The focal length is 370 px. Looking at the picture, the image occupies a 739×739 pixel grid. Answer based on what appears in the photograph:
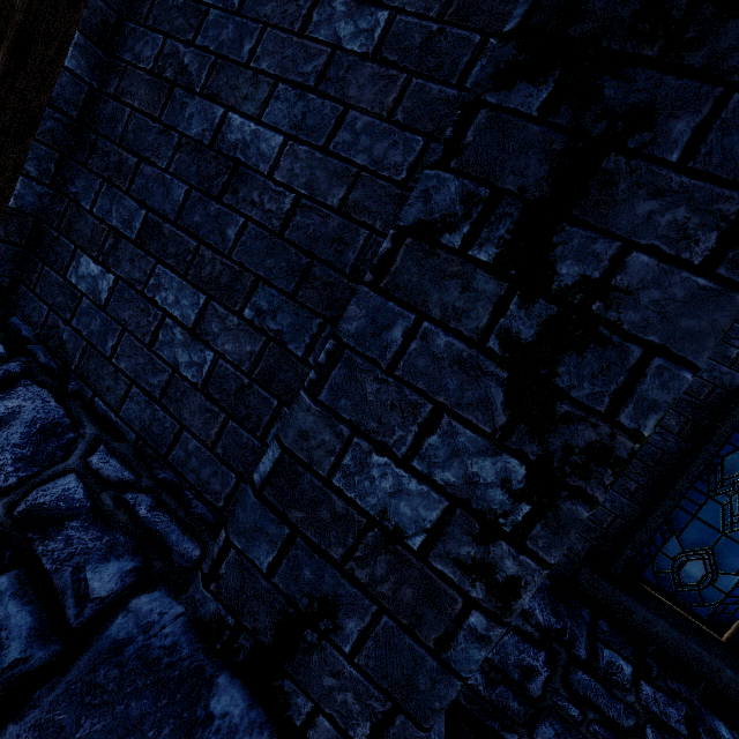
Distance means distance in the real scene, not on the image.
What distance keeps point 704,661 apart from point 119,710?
4490 millimetres

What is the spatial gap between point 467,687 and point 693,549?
8.46 feet

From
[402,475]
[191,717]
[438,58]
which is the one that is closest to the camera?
[402,475]

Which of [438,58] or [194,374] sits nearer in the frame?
[438,58]

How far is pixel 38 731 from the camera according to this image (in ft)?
3.45

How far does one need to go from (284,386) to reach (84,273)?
1346mm

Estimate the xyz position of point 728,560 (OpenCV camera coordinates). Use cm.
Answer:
(344, 183, 355)

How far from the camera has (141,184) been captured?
1806 millimetres

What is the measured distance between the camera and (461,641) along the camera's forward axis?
94cm

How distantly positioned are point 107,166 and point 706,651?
5.71 metres

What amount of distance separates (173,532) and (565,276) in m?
1.60

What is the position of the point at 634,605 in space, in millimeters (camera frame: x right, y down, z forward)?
(2440, 2174, 3402)

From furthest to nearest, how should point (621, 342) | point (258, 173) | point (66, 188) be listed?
point (66, 188), point (258, 173), point (621, 342)

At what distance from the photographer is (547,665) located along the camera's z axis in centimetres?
335

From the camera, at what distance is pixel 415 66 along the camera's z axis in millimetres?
1350

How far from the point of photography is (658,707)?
3199 millimetres

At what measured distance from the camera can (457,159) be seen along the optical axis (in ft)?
3.26

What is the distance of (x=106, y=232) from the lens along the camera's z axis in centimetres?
188

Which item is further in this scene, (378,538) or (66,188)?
(66,188)

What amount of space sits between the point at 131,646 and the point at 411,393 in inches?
47.1

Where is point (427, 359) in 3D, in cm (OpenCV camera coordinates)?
(16, -3, 100)

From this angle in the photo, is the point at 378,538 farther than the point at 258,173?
No

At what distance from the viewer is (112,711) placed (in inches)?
42.5
